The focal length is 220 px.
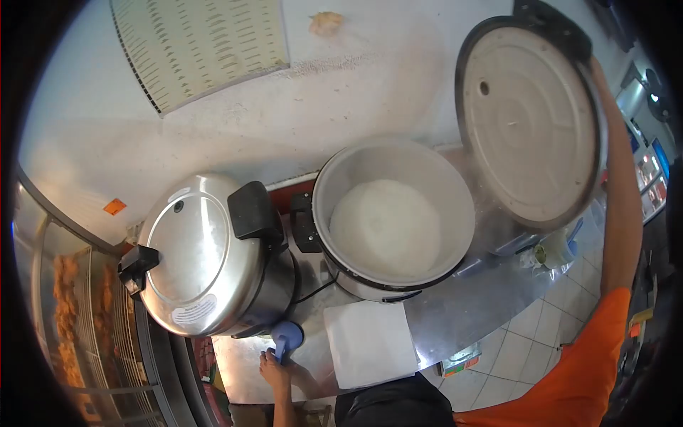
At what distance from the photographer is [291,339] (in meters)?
0.550

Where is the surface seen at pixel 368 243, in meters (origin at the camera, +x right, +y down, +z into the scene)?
(0.047, 0.073, 0.542)

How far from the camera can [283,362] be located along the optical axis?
51.6cm

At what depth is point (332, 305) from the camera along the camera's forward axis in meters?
0.642

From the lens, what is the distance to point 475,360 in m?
1.079

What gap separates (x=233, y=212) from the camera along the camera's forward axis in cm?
37.6

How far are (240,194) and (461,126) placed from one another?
20.24 inches

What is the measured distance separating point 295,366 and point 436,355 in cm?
44.3

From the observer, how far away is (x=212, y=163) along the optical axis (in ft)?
1.540

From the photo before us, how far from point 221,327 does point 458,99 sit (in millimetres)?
692

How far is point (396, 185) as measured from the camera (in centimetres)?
63.5

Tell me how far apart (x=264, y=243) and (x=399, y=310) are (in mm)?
462

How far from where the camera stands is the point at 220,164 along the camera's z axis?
0.490 metres

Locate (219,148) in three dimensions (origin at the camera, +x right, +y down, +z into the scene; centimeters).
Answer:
(-31.0, -15.6, 44.0)

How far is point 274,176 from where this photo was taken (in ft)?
1.999

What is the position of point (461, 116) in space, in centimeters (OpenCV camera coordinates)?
(26.4, -23.0, 43.1)
